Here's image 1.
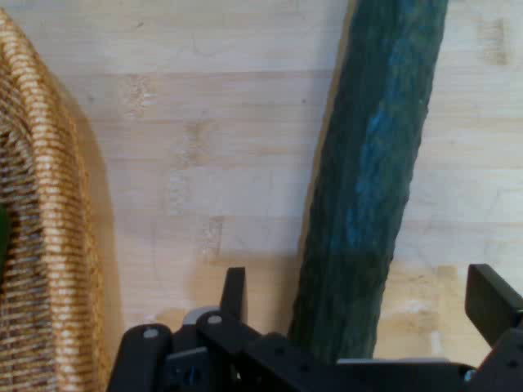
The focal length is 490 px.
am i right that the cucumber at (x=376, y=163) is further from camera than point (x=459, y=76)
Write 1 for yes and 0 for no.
0
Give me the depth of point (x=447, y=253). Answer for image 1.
~21.9cm.
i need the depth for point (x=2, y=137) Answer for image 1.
~25.5cm.
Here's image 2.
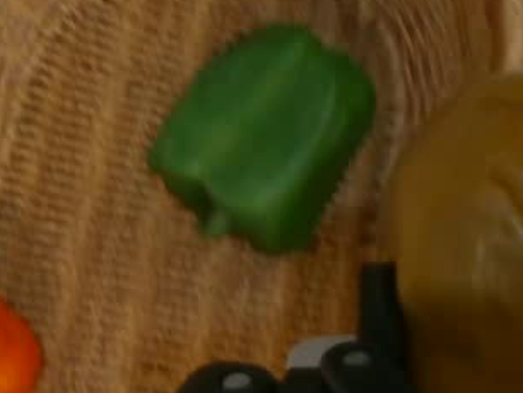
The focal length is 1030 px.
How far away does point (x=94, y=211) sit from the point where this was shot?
~44.4cm.
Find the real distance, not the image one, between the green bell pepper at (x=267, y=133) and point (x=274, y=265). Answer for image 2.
~7.5cm.
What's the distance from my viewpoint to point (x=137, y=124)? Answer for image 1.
~25.3cm.
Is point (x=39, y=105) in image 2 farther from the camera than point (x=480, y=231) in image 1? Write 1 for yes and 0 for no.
1
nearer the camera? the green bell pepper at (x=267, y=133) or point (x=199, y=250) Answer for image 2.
The green bell pepper at (x=267, y=133).
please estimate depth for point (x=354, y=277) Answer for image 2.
~41.5cm.
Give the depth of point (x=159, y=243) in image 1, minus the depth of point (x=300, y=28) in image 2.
-14.4cm.
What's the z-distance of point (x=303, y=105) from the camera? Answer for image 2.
~36.9cm.
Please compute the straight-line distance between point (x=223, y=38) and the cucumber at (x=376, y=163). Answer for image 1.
~11.2cm.
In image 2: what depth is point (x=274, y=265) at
~42.3cm.
